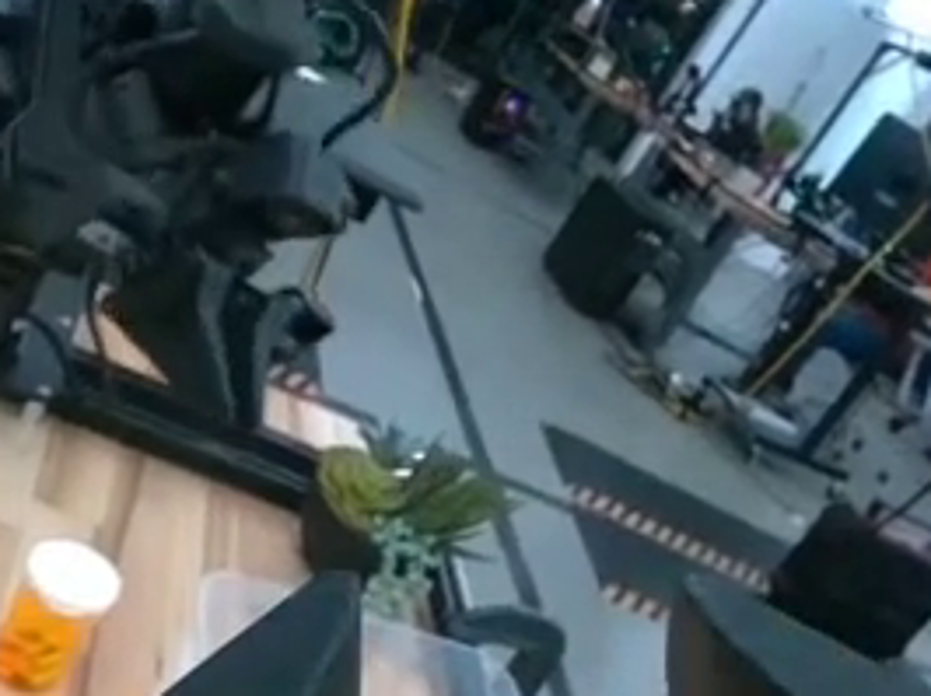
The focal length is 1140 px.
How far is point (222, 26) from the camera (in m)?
0.518
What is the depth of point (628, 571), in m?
3.338
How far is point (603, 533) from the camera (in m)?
3.461
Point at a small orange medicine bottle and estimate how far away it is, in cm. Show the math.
Pixel: (68, 589)
Endpoints: (28, 687), (83, 547)
Span in pixels = √((83 - 28)² + (687 - 547)²) = 150 px
Actual span ≈ 7.4 cm
Distance = focal length · actual span / span in pixels = 1140 · 7.4 / 150 = 56.2 cm
